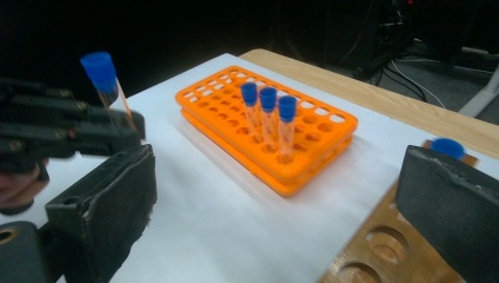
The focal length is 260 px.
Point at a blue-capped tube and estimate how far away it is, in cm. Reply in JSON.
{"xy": [95, 61], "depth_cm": 14.8}
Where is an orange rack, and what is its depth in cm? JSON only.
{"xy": [210, 100], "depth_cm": 36.6}
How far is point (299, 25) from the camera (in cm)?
154.2
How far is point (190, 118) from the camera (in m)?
0.39
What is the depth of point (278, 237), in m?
0.25
